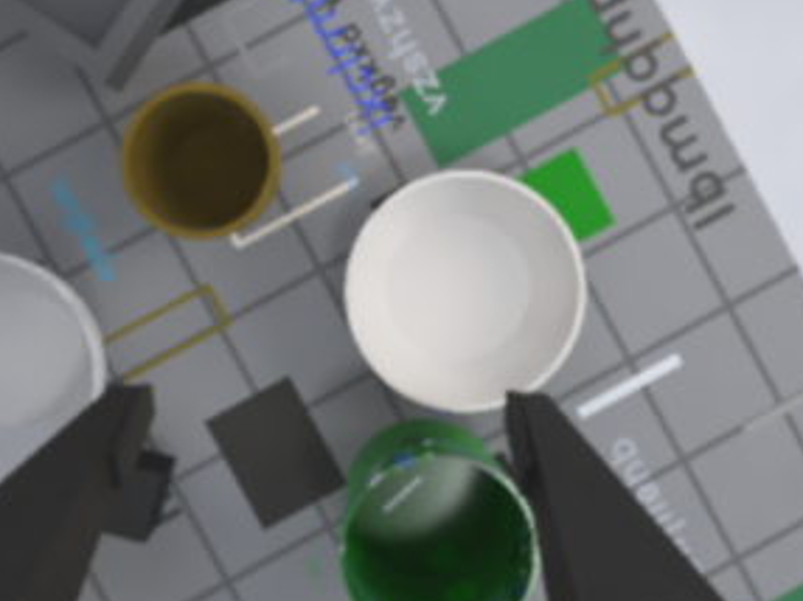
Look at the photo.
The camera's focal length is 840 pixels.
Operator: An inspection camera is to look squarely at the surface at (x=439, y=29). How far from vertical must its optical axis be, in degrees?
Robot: 0°
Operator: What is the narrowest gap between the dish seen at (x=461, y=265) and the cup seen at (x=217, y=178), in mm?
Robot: 34 mm
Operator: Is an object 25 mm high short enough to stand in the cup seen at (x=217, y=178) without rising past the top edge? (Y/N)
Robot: Y
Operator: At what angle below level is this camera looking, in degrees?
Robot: 84°
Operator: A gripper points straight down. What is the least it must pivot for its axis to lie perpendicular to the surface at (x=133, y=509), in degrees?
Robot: 1°
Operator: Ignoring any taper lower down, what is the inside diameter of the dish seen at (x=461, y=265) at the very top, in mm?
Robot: 84 mm
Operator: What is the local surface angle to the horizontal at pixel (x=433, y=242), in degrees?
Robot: 0°
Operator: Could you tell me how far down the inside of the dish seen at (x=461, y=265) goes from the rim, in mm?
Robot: 23 mm
